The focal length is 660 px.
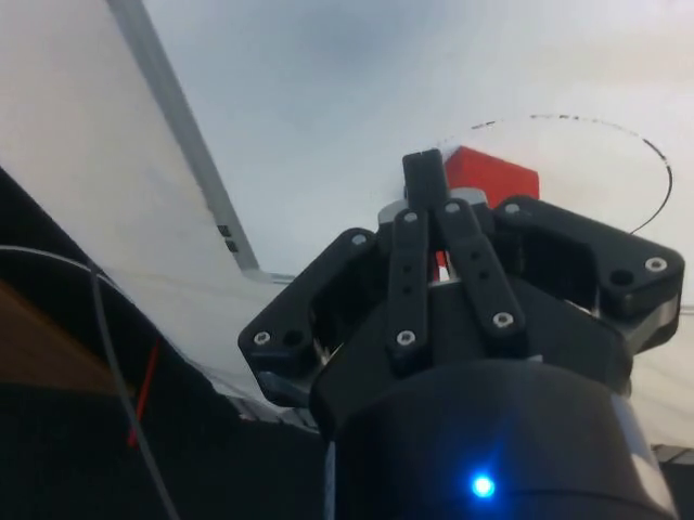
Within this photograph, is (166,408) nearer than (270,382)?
No

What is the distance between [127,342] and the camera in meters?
1.073

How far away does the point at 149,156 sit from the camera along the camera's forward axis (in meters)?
0.425

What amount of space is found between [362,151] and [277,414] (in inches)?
28.79

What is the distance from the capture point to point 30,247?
754 millimetres

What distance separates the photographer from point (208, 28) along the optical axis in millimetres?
311

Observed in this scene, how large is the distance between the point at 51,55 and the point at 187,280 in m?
0.279

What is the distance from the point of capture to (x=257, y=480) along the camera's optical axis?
1.073 m

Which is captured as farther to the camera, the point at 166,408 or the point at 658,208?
the point at 166,408

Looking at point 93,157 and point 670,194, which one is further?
point 93,157

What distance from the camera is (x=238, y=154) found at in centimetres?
39.8

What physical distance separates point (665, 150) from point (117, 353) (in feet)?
3.018

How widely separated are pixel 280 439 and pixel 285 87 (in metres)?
0.846

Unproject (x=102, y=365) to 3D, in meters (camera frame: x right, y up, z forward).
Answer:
(-0.386, -0.147, 1.039)

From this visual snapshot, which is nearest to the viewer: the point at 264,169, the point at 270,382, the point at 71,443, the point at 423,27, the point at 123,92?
the point at 270,382

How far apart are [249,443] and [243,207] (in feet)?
2.390

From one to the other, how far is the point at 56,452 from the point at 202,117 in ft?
3.136

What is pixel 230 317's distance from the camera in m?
0.675

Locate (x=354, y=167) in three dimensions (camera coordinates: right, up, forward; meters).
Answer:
(0.003, 0.062, 0.393)

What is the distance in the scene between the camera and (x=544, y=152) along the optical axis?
356 millimetres

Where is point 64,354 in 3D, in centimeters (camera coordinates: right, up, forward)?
(-42.3, -12.4, 98.9)

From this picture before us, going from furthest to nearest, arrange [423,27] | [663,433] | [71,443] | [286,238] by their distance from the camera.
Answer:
[71,443], [663,433], [286,238], [423,27]

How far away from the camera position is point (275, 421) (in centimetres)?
109.2
